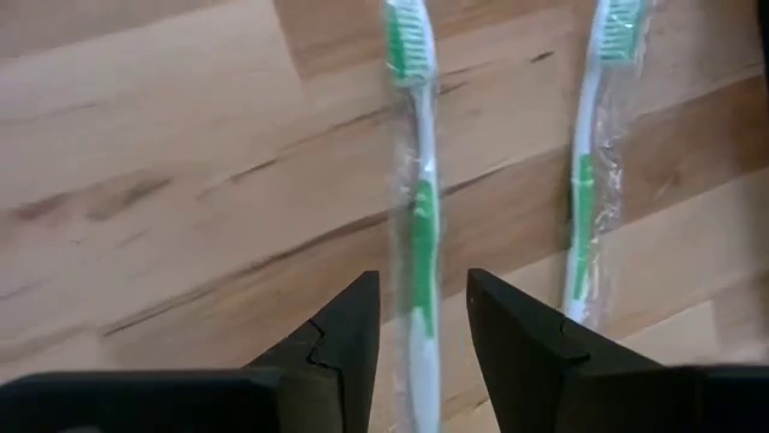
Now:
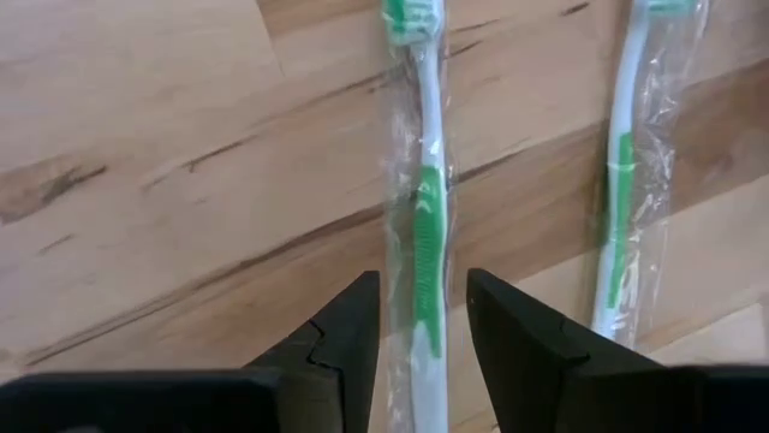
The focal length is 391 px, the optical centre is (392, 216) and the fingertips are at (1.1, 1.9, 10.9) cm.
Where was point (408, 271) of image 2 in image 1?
[407, 266]
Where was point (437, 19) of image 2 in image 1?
[431, 67]
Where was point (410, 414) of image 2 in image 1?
[407, 386]
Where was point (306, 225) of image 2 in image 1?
[324, 227]
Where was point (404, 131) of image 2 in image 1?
[403, 153]
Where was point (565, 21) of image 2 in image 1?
[534, 66]
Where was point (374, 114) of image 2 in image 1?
[380, 140]
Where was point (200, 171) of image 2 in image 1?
[241, 183]
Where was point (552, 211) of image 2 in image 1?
[526, 218]
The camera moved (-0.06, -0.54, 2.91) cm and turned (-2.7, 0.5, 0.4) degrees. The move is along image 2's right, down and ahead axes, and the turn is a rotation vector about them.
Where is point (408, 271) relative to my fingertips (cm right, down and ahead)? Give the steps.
Match in image 1: (407, 266)
Lens distortion: small
With the camera's turn undone = (407, 266) rotated by (2.7, -0.5, -0.4) degrees = (404, 247)
Disparity in y = 247 - 271 = -24 px
Pixels from centre = 247 - 216 = 31 px
Depth = (focal length · move down - pixels from centre · move ahead) / disparity = (391 · (-0.54) - 31 · 2.91) / (-24) = (-211.14 - 90.21) / (-24) = -301.35 / (-24) = 12.6 cm
Right of the camera = (x - centre x) · depth / focal length = (408 - 392) · 12.6 / 391 = 0.5 cm
Down from the camera = (y - centre y) · depth / focal length = (271 - 216) · 12.6 / 391 = 1.8 cm
Offset = (right, down, depth) - fingertips = (0.5, 1.8, 12.6) - (1.1, 1.9, 10.9) = (-0.6, -0.1, 1.7) cm
Between the fingers? no
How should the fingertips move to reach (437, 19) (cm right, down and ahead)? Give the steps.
Match in image 1: (431, 67)
Lens distortion: small
With the camera's turn undone = (431, 67) rotated by (2.7, -0.5, -0.4) degrees = (427, 45)
Disparity in y = 45 - 19 = 26 px
Pixels from centre = 45 - 216 = -171 px
Depth = (focal length · move down - pixels from centre · move ahead) / disparity = (391 · (-0.54) - (-171) · 2.91) / 26 = (-211.14 - (-497.61)) / 26 = 286.47 / 26 = 11.0 cm
Right of the camera = (x - centre x) · depth / focal length = (437 - 392) · 11.0 / 391 = 1.3 cm
Down from the camera = (y - centre y) · depth / focal length = (19 - 216) · 11.0 / 391 = -5.5 cm
Offset = (right, down, depth) - fingertips = (1.3, -5.5, 11.0) - (1.1, 1.9, 10.9) = (0.2, -7.4, 0.1) cm
Between the fingers? no
